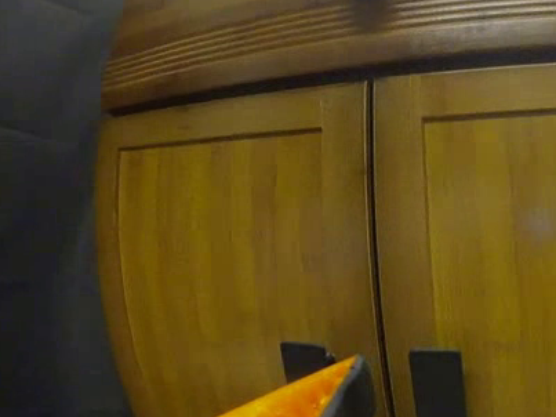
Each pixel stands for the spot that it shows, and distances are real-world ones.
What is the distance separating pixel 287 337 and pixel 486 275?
0.497 ft

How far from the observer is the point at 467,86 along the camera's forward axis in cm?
24.3

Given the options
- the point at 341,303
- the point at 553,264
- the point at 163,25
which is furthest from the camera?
the point at 163,25

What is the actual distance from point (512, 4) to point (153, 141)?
1.035ft

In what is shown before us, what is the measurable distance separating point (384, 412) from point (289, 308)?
0.344ft

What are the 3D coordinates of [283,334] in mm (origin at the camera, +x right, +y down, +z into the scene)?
(-2, 102, 314)

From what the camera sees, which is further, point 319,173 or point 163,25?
point 163,25

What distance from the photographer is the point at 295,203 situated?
12.09 inches

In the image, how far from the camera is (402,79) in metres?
0.27

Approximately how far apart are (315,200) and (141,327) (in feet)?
0.77

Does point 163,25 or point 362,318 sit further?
point 163,25

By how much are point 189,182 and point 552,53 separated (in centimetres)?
29.2

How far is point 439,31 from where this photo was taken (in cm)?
25.2

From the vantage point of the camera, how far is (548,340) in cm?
21.8

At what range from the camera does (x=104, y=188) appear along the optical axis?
428 millimetres

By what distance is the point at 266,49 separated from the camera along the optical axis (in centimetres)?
32.2

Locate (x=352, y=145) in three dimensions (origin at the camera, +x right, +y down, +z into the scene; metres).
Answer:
(0.048, -0.046, 0.284)

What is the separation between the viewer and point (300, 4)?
312 mm

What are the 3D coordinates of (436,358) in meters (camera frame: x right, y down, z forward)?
(0.088, 0.106, 0.245)

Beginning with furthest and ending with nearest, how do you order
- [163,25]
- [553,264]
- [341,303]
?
[163,25] > [341,303] > [553,264]

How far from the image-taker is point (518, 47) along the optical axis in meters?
0.23

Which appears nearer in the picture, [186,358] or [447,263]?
[447,263]

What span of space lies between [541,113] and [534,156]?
0.101ft
